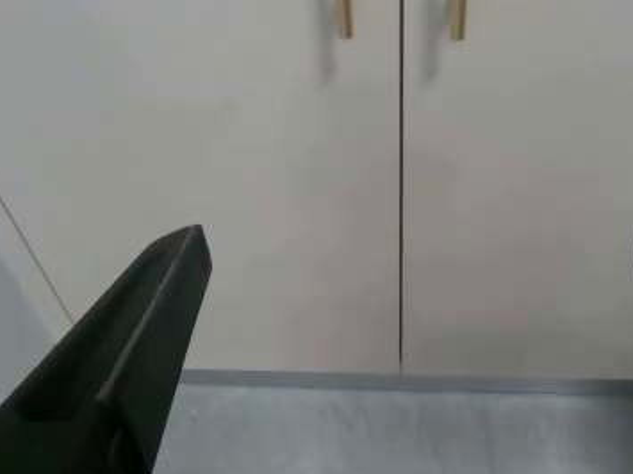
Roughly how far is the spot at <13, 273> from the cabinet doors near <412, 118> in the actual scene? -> 45.1 cm
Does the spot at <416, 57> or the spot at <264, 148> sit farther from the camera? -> The spot at <264, 148>
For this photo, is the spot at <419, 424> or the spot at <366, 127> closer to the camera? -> The spot at <366, 127>
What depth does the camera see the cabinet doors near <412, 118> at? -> 46.3 cm
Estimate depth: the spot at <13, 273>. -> 64.0 cm
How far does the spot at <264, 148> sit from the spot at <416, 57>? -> 14.8 cm
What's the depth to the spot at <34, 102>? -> 49.9 cm
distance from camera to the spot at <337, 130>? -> 47.9 cm
